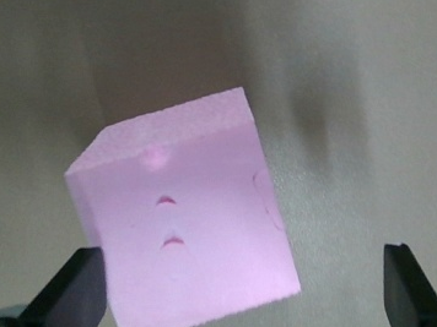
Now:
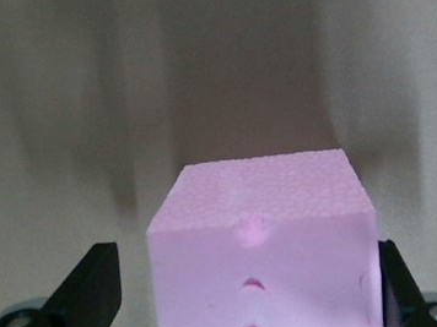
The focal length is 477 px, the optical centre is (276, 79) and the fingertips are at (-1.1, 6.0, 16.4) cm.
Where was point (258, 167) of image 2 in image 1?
[167, 113]
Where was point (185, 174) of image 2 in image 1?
[104, 132]
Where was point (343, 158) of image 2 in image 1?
[240, 93]
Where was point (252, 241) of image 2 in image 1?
[157, 165]
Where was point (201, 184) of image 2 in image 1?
[116, 135]
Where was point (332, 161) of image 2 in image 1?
[230, 96]
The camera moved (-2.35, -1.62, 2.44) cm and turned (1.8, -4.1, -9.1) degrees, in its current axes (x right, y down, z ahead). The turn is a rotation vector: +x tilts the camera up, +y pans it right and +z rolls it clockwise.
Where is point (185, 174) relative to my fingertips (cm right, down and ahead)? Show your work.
In image 1: (104, 132)
Lens distortion: small
Corrected for the turn = (104, 132) rotated by (-1.8, 4.1, 9.1) degrees = (134, 121)
Disparity in y = 121 - 174 = -53 px
Pixels from centre = 121 - 79 = 42 px
Depth = (focal length × move down - pixels from centre × move ahead) / disparity = (477 × (-1.62) - 42 × 2.44) / (-53) = (-772.74 - 102.48) / (-53) = -875.22 / (-53) = 16.5 cm
Right of the camera = (x - centre x) × depth / focal length = (185 - 276) × 16.5 / 477 = -3.1 cm
Down from the camera = (y - centre y) × depth / focal length = (174 - 79) × 16.5 / 477 = 3.3 cm
Offset = (right, down, depth) - fingertips = (-3.1, 3.3, 16.5) - (-1.1, 6.0, 16.4) = (-2.0, -2.7, 0.1) cm
If I closed now, would that point be between the fingertips? no
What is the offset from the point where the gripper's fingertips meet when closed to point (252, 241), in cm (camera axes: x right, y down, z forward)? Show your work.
In image 1: (157, 165)
Lens distortion: small
Corrected for the turn = (157, 165) rotated by (-1.8, 4.1, 9.1) degrees = (179, 162)
Disparity in y = 162 - 241 = -79 px
Pixels from centre = 162 - 79 = 83 px
Depth = (focal length × move down - pixels from centre × move ahead) / disparity = (477 × (-1.62) - 83 × 2.44) / (-79) = (-772.74 - 202.52) / (-79) = -975.26 / (-79) = 12.3 cm
Right of the camera = (x - centre x) × depth / focal length = (252 - 276) × 12.3 / 477 = -0.6 cm
Down from the camera = (y - centre y) × depth / focal length = (241 - 79) × 12.3 / 477 = 4.2 cm
Offset = (right, down, depth) - fingertips = (-0.6, 4.2, 12.3) - (-1.1, 6.0, 16.4) = (0.5, -1.8, -4.1) cm
If I closed now, would that point be between the fingertips? no
